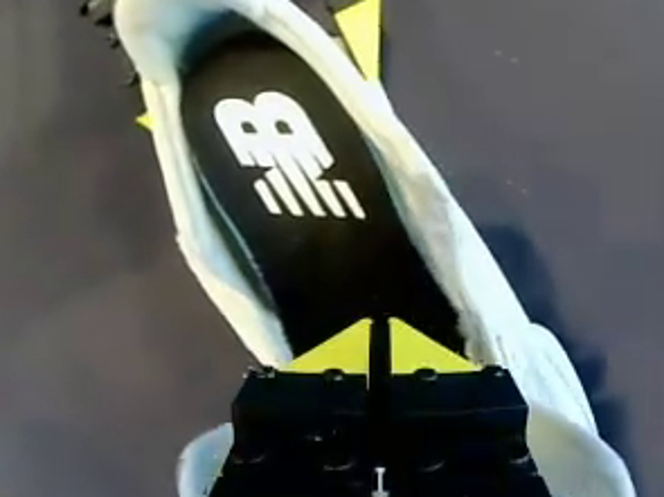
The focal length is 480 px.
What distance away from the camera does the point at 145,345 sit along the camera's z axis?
25.4 centimetres

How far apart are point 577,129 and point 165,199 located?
216mm

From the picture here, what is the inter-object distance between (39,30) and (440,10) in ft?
0.955

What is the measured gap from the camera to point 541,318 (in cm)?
20.4

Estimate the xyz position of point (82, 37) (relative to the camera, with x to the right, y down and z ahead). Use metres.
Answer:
(-0.176, -0.133, 0.268)

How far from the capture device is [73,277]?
0.877 ft

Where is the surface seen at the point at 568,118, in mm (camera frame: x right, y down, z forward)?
(112, -59, 199)

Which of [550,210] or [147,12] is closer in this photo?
[147,12]

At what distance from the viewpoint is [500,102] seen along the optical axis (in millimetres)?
207

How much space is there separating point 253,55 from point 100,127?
0.565ft

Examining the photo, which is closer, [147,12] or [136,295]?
[147,12]

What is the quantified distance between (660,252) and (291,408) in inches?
7.71

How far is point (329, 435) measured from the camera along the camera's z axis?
7.9 cm

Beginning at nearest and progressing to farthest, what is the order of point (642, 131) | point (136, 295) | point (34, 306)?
point (642, 131) < point (136, 295) < point (34, 306)

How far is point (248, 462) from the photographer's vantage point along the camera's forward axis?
7.5 centimetres

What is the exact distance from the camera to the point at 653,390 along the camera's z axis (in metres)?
0.190

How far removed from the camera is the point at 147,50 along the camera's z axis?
136 mm
